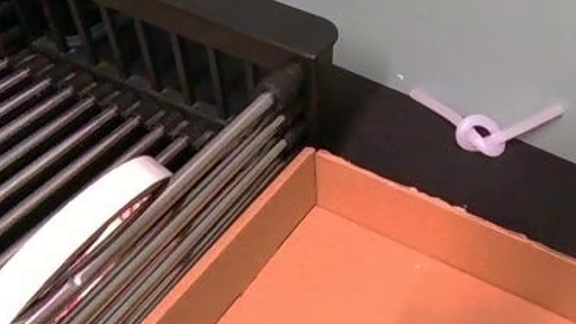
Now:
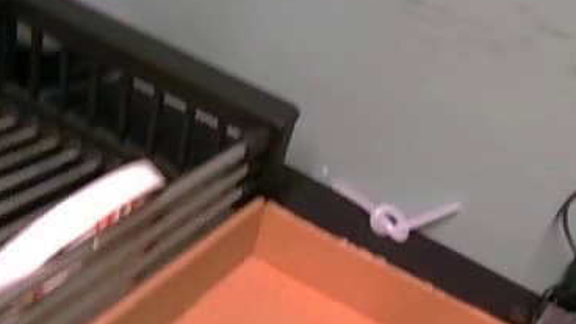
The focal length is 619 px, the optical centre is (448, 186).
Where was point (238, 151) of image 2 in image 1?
[265, 102]
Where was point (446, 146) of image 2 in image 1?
[537, 36]
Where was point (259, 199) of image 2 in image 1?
[305, 150]
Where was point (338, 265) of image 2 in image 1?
[412, 215]
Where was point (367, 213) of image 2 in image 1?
[452, 125]
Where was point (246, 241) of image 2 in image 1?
[303, 197]
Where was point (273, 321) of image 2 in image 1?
[343, 291]
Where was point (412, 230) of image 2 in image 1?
[509, 141]
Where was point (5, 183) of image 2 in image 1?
[43, 163]
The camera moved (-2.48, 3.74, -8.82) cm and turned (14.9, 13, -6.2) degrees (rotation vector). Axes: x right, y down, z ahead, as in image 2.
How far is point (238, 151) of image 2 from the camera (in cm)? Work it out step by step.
Same point in image 1: (265, 102)
Lens distortion: small
Corrected for the turn = (265, 102) rotated by (-14.9, -13, 6.2) degrees = (102, 235)
Shift in x = 102 - 238 = -136 px
Pixels from centre = 102 - 448 = -346 px
Depth = (focal length · move right - pixels from centre · move ahead) / shift = (619 · (-2.48) - (-346) · (-8.82)) / (-136) = (-1535.12 - 3051.72) / (-136) = -4586.84 / (-136) = 33.7 cm
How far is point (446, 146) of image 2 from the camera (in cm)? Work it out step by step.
Same point in image 1: (537, 36)
Lens distortion: small
Corrected for the turn = (537, 36) rotated by (-14.9, -13, 6.2) degrees = (401, 203)
Shift in y = 203 - 146 = 57 px
Pixels from centre = 203 - 186 = 17 px
Depth = (focal length · move down - pixels from centre · move ahead) / shift = (619 · 3.74 - 17 · (-8.82)) / 57 = (2315.06 - (-149.94)) / 57 = 2465 / 57 = 43.2 cm
